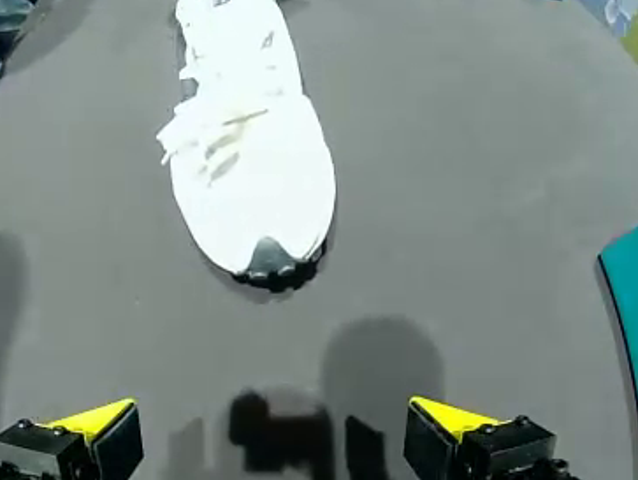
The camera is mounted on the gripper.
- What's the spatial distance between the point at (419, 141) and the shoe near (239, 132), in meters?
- Approximately 0.150m.
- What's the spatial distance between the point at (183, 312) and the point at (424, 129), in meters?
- Approximately 0.231m.
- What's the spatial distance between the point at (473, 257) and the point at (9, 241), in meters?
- Approximately 0.379m.
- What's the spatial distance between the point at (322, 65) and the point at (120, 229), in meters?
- Approximately 0.227m.
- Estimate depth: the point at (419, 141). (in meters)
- Approximately 0.283m.
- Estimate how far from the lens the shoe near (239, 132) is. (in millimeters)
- Approximately 200mm.
